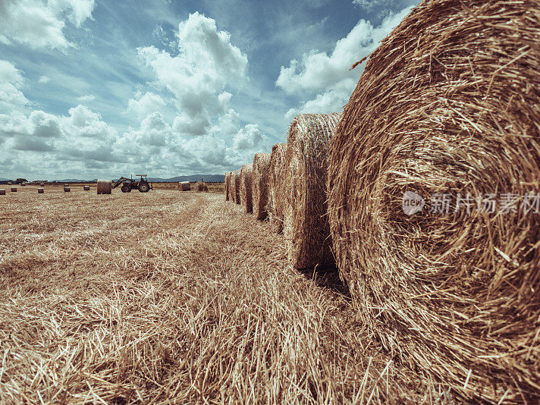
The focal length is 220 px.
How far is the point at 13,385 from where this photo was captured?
4.48 feet

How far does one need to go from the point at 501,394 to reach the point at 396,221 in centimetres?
110

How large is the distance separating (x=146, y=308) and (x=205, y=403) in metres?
1.27

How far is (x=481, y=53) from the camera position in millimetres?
1323

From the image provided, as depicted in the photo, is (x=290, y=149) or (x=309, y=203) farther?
(x=290, y=149)

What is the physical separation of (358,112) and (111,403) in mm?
2774

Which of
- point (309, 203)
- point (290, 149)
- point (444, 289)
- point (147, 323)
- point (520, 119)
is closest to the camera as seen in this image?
point (520, 119)

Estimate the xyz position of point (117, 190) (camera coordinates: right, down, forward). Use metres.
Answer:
(-17.51, -1.33, 25.33)

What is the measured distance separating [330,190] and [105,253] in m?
3.65

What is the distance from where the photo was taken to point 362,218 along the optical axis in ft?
6.88

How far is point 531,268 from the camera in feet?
3.72

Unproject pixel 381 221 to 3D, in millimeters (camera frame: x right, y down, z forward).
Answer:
(951, 167, 1936)

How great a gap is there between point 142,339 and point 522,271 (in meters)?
2.45

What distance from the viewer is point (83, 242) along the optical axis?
420 cm

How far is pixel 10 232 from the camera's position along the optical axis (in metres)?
4.93

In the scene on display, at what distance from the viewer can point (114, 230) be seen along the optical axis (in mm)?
5141

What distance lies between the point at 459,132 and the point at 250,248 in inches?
122

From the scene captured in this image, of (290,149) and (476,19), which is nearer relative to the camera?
(476,19)

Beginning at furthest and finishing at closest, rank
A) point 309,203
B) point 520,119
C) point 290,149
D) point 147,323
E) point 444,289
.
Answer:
point 290,149 > point 309,203 > point 147,323 > point 444,289 > point 520,119

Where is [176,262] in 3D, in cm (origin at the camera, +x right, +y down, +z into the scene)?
(-131, 83, 310)

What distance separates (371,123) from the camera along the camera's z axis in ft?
6.58

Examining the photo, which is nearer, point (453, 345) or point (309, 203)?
point (453, 345)

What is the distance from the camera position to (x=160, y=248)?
141 inches
